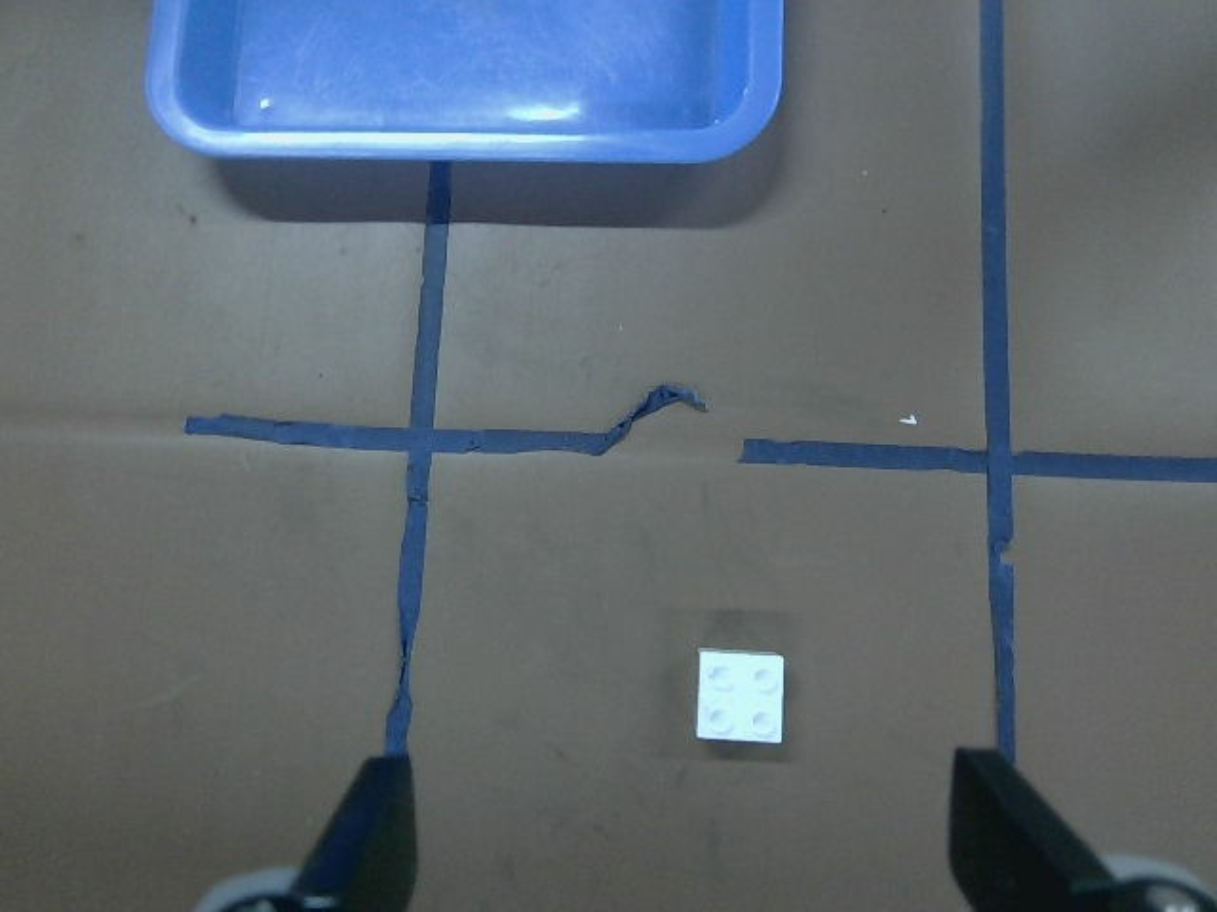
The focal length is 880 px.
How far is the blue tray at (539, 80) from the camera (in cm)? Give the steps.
Real size ≈ 26.1 cm
Opposite edges: (147, 80), (780, 80)
Apparent size = 780 − 147 = 633 px
Distance = focal length × real size / apparent size = 880 × 26.1 / 633 = 36.3 cm
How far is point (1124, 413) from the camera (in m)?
0.361
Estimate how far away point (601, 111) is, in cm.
38.9
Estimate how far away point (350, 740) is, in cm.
35.6
